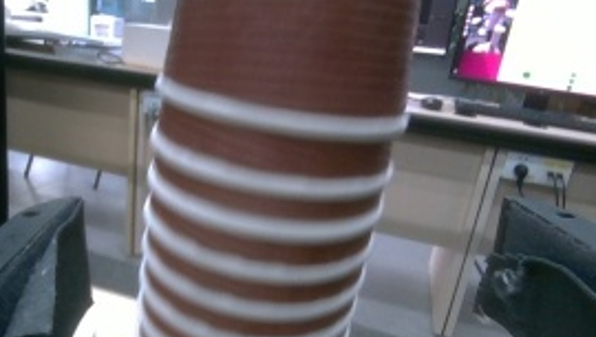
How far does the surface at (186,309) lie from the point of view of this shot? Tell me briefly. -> The surface at (186,309) sits 2.5 inches from the camera.
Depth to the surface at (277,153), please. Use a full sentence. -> The photo places the surface at (277,153) at a depth of 2.3 inches.
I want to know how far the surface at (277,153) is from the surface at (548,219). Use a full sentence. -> Measured point to point, the surface at (277,153) and the surface at (548,219) are 2.2 inches apart.
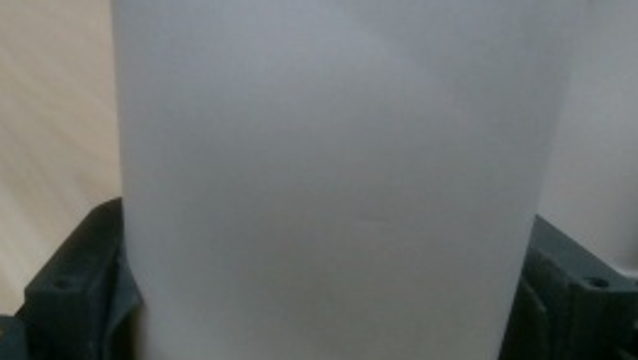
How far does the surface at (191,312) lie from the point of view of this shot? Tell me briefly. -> The surface at (191,312) sits 2.4 inches from the camera.
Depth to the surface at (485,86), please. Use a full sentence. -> The photo places the surface at (485,86) at a depth of 2.0 inches.
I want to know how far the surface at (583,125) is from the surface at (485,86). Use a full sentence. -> Measured point to point, the surface at (583,125) and the surface at (485,86) are 5.2 inches apart.
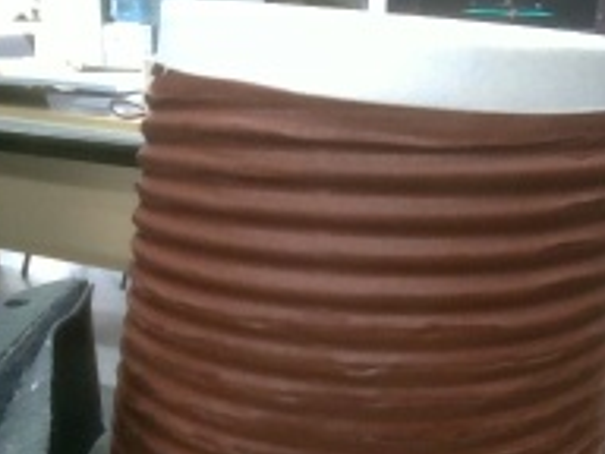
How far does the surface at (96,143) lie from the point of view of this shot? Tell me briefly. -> The surface at (96,143) sits 44.5 inches from the camera.
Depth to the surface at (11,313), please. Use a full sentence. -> The photo places the surface at (11,313) at a depth of 3.3 inches.
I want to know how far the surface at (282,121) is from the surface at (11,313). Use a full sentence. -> Measured point to point, the surface at (282,121) and the surface at (11,313) are 1.9 inches apart.
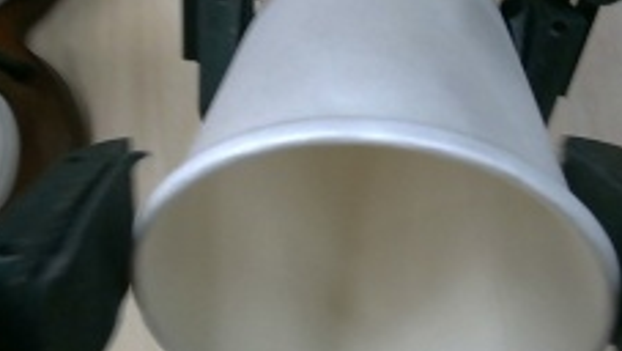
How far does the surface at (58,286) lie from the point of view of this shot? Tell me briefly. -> The surface at (58,286) sits 2.5 inches from the camera.
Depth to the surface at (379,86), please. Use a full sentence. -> The photo places the surface at (379,86) at a depth of 2.5 inches.
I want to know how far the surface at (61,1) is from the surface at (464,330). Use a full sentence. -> Measured point to point, the surface at (61,1) and the surface at (464,330) are 8.8 inches apart.
